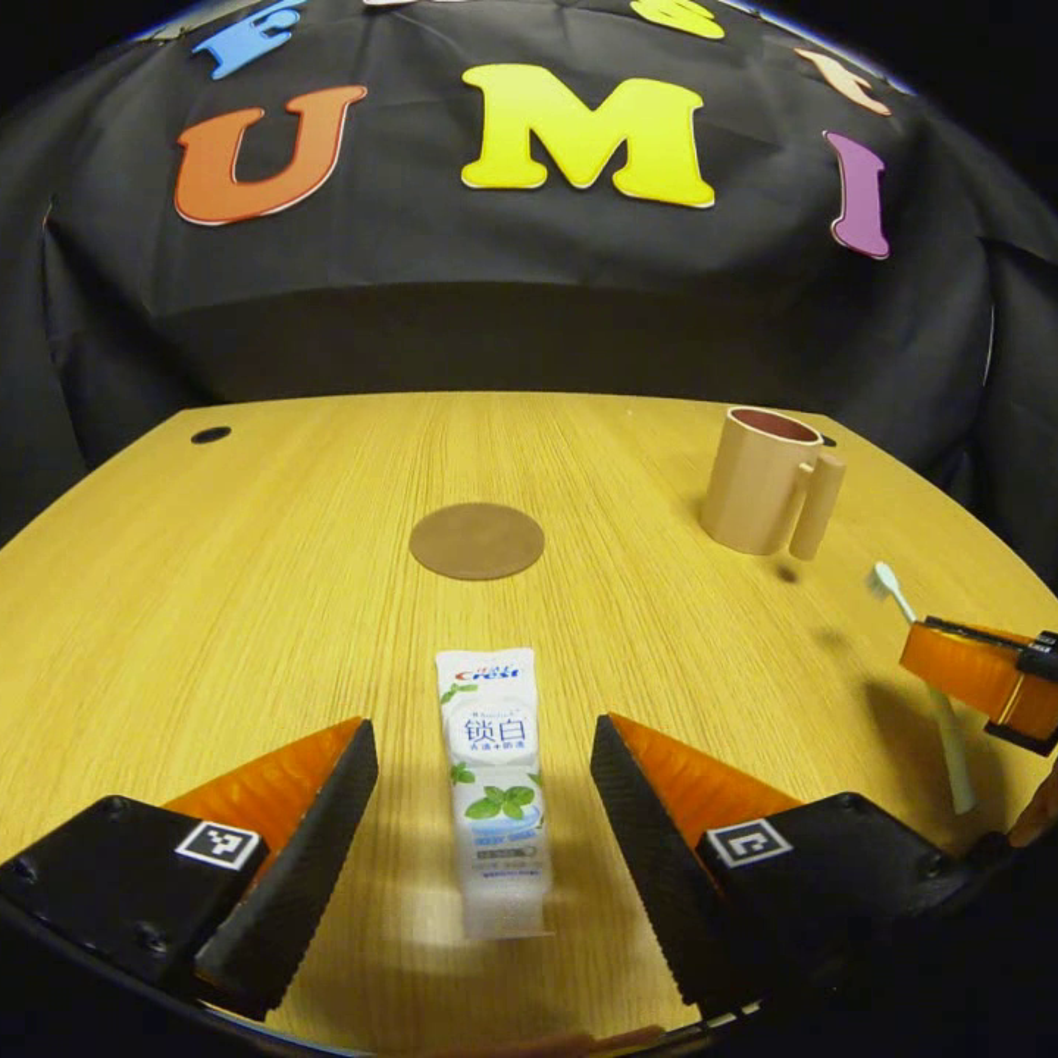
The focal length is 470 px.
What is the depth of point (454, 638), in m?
0.238
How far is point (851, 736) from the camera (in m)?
0.164
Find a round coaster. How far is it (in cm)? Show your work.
Pixel: (476, 542)
Edges: (409, 542), (544, 542)
Span in the image = 544 − 409 = 135 px
Actual span ≈ 9.0 cm
Depth = focal length × actual span / span in the image = 470 × 9.0 / 135 = 31.3 cm
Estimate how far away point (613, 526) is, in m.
0.332
